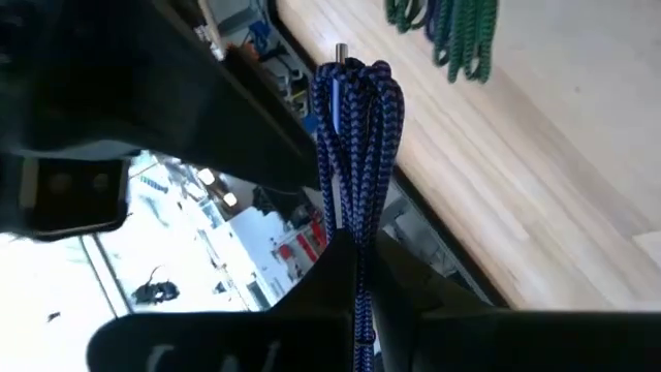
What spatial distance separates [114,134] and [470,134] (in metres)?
0.297

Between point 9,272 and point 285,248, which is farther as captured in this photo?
point 285,248

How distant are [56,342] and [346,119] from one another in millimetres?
3529

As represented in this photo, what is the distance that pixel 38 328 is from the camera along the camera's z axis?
2.577m

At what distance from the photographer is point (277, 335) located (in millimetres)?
35

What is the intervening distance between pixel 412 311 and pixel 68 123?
105mm

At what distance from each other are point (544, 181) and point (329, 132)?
24.5 cm

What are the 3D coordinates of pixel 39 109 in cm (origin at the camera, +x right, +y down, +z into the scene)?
(-8.0, -2.2, 9.0)

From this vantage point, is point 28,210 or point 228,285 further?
point 228,285

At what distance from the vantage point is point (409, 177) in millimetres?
503

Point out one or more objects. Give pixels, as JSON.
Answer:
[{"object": "blue cable", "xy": [354, 155]}]

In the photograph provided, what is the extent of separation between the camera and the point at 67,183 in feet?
0.455

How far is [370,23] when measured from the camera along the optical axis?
0.357 metres

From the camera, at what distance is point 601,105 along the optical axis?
0.641ft

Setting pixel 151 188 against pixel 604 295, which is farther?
pixel 151 188

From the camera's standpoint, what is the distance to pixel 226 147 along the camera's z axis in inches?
4.04

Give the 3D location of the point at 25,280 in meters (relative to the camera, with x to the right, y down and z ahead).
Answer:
(-2.471, 0.733, 2.656)

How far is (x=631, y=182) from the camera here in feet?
0.677
